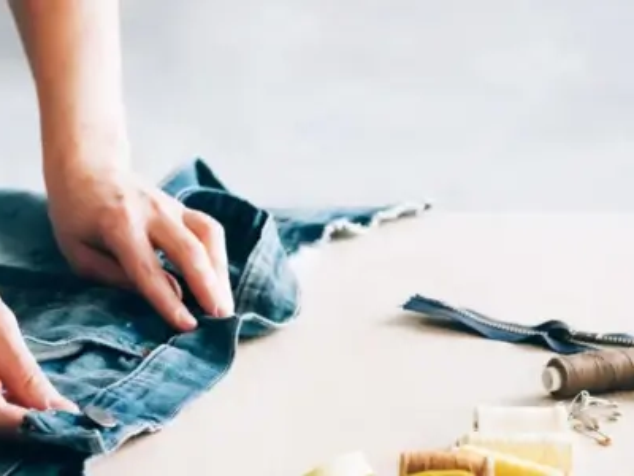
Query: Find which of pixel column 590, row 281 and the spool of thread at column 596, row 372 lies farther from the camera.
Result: Measured from the camera, the farther of pixel column 590, row 281 and the spool of thread at column 596, row 372 is pixel column 590, row 281.
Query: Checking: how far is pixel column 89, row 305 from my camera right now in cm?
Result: Pixel column 89, row 305 appears at a camera distance of 141 cm.
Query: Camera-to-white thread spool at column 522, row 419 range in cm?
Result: The depth of the white thread spool at column 522, row 419 is 128 cm.
